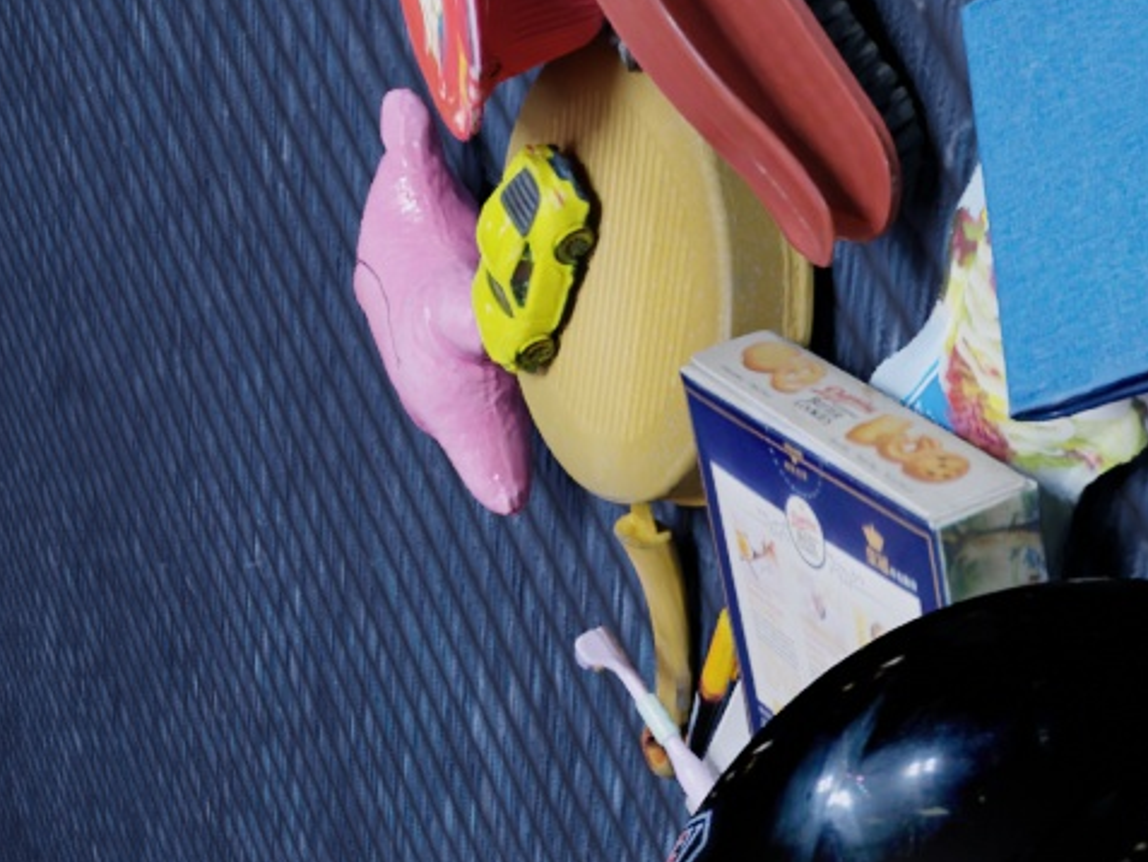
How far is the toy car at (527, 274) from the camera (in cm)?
91.2
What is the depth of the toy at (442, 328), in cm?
105.6
